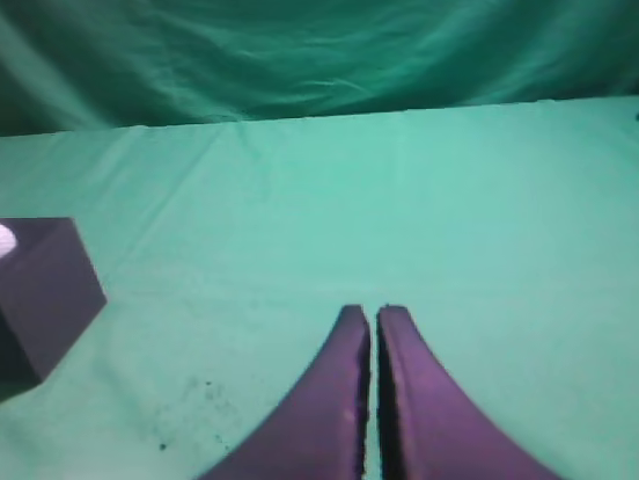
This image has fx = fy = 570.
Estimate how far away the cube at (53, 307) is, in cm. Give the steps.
True size ~ 10.1 cm
Edges: (53, 218), (53, 369)
Size in the image = 369 - 218 = 151 px
Distance from the camera = focal length * true size / size in the image = 570 * 10.1 / 151 = 38.1 cm
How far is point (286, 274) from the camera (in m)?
0.440
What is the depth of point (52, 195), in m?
0.615
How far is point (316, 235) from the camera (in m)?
0.480
